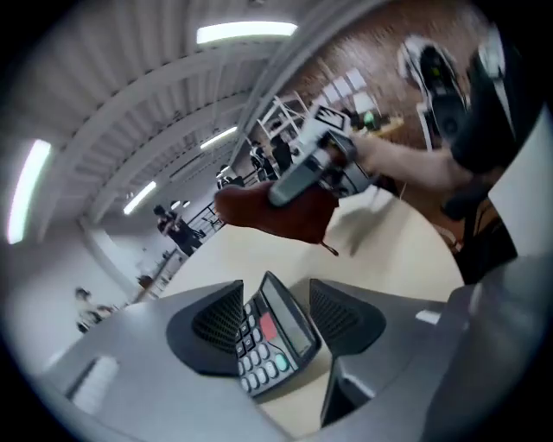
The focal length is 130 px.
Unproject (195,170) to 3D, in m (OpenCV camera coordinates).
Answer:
(-3.332, -2.058, 4.835)

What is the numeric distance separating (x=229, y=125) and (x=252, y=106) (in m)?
1.275

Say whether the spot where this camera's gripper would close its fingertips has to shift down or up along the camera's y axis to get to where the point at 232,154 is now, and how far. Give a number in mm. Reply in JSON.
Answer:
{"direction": "up", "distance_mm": 3003}

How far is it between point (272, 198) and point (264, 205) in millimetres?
14

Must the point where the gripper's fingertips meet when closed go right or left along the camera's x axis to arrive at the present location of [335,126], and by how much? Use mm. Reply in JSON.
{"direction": "right", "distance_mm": 85}

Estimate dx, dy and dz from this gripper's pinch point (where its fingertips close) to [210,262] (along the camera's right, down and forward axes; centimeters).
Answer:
(-27.6, 12.7, 38.7)

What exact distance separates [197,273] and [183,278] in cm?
12.9

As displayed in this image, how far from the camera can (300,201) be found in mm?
167

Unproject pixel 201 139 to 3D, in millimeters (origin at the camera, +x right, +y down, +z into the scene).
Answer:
(-2545, -2795, 3792)

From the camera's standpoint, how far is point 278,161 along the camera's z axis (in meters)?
2.260

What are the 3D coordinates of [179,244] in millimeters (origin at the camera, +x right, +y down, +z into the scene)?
(-1909, 519, 2248)

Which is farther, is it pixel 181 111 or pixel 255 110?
pixel 255 110

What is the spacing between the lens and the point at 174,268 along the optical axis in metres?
3.941

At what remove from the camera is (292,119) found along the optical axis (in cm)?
227.7

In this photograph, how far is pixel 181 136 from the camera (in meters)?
2.390

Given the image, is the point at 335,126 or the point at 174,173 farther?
the point at 174,173

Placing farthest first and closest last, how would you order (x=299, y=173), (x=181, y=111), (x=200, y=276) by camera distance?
1. (x=181, y=111)
2. (x=200, y=276)
3. (x=299, y=173)

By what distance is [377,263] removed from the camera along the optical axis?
5.54 inches

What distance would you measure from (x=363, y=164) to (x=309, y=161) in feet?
0.317

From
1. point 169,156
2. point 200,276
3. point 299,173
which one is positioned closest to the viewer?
point 299,173

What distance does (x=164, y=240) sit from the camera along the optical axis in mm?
4377

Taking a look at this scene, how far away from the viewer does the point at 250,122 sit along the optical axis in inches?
155.43

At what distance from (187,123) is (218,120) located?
1.185 meters

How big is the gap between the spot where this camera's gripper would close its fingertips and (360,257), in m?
0.131

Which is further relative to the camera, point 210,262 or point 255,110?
point 255,110

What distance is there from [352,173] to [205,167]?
6.132 metres

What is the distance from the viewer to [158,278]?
1.239 metres
